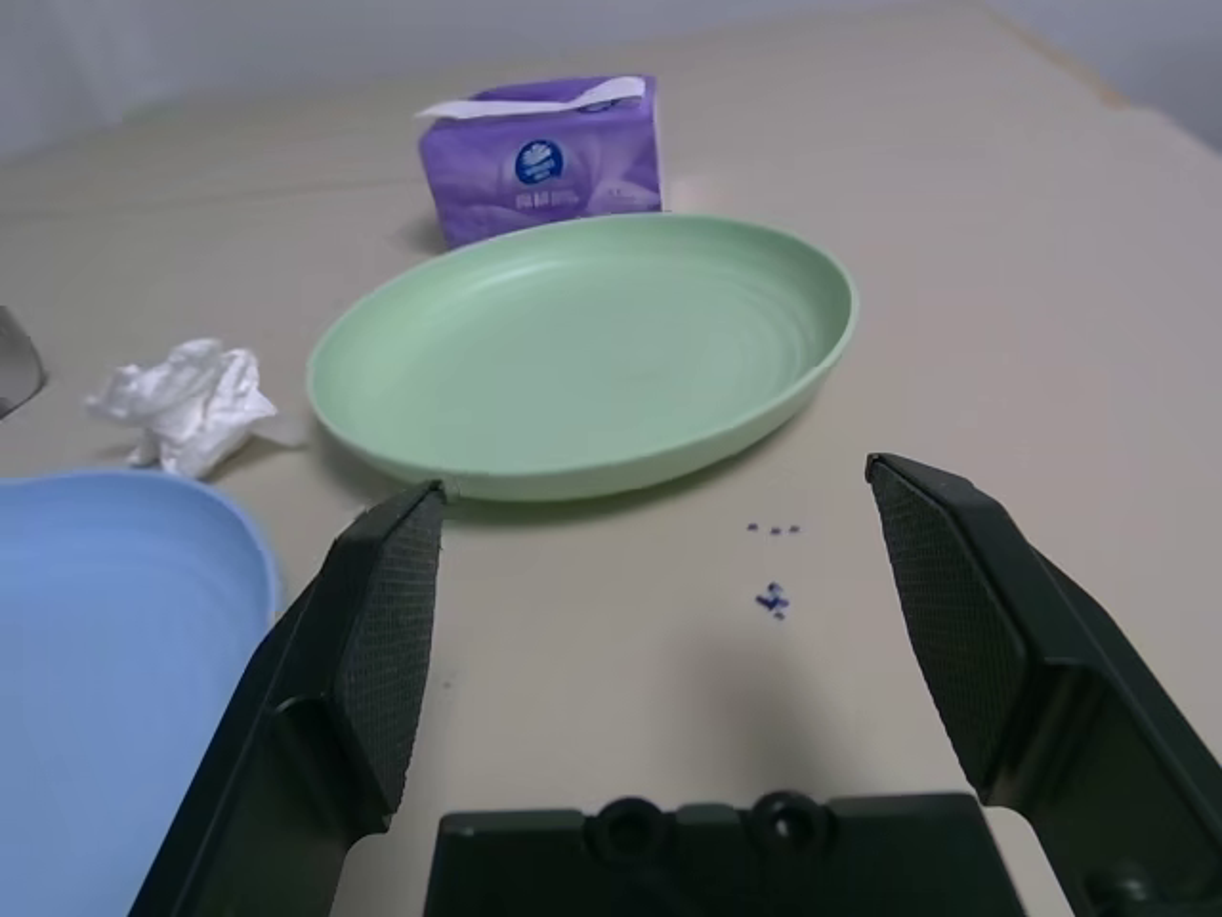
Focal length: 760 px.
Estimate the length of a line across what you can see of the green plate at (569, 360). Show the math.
Actual span ≈ 18.1 cm
Edge pixels: (313, 403), (856, 313)
Span in the image = √((856 − 313)² + (403 − 313)²) = 550 px
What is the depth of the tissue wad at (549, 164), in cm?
39.8
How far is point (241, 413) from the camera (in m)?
0.267
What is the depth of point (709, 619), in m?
0.184
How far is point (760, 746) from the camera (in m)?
0.156
